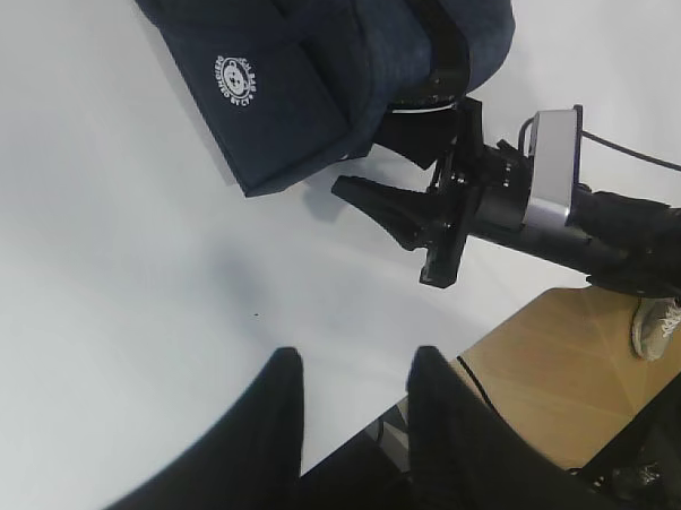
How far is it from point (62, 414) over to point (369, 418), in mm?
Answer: 225 millimeters
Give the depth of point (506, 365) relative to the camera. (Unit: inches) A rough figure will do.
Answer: 52 inches
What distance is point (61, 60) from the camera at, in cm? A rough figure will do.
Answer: 37 centimeters
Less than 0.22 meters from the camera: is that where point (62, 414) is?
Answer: no
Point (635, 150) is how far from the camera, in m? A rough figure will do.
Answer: 0.58 meters
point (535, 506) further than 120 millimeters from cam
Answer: no
